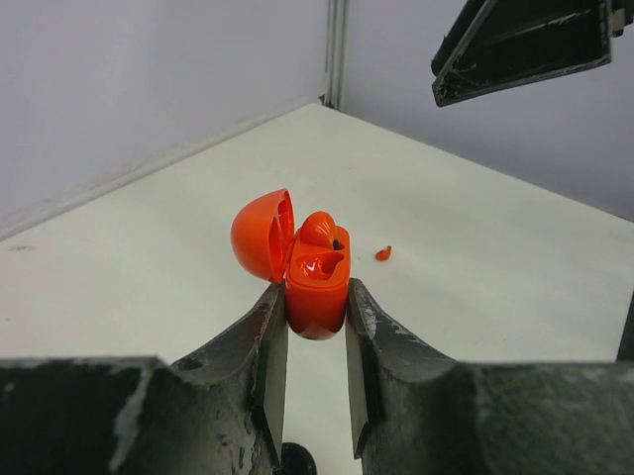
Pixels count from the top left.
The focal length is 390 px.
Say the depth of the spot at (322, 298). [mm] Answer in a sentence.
Relative to the camera, the spot at (322, 298) sits at a depth of 115mm.

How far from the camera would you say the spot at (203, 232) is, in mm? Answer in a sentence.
The spot at (203, 232) lies at roughly 552mm from the camera.

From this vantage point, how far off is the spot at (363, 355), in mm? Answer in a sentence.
The spot at (363, 355) lies at roughly 86mm from the camera.

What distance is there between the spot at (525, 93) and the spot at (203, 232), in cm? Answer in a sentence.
Measured in 3D, the distance from the spot at (525, 93) to the spot at (203, 232) is 60.3cm.

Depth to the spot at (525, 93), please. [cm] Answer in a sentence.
The depth of the spot at (525, 93) is 68.4cm.

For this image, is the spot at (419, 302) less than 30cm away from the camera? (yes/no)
no

